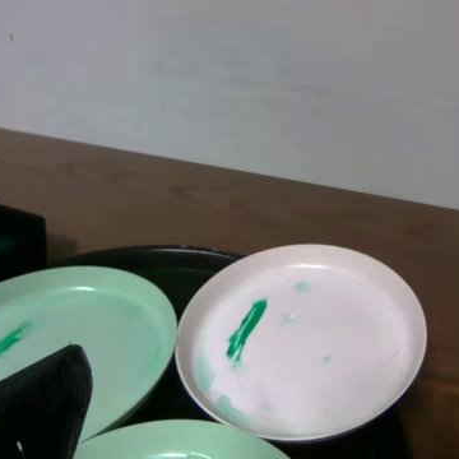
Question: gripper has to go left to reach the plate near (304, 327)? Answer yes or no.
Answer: no

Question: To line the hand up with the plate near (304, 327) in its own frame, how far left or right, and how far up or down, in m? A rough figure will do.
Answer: Move 0.01 m right and 0.14 m down.

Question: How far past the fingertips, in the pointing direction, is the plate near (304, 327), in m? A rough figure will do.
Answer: 0.20 m more.

